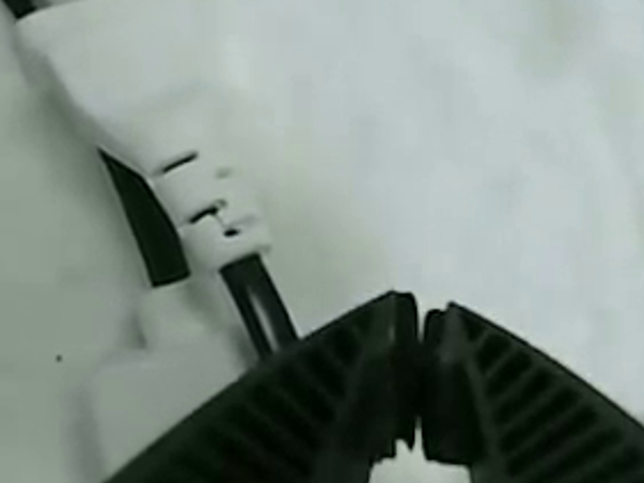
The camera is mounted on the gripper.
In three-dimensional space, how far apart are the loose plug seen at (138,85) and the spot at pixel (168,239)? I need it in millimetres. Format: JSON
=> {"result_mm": 23}
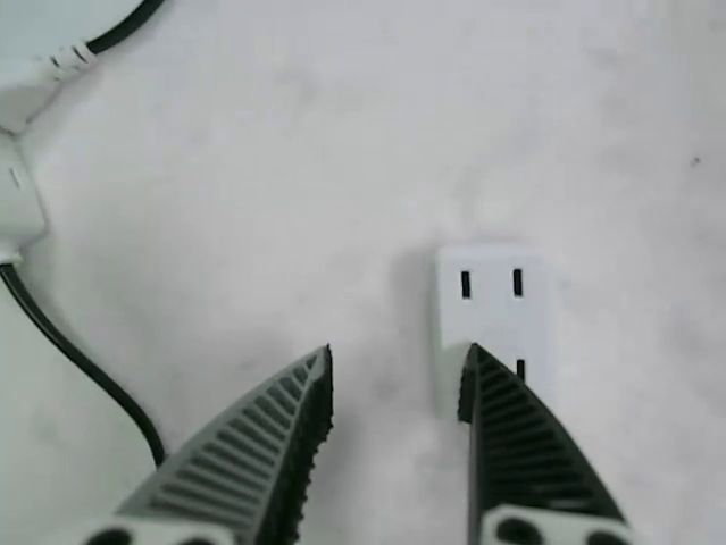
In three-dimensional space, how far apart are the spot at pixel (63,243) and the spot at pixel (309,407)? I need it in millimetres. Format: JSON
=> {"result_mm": 119}
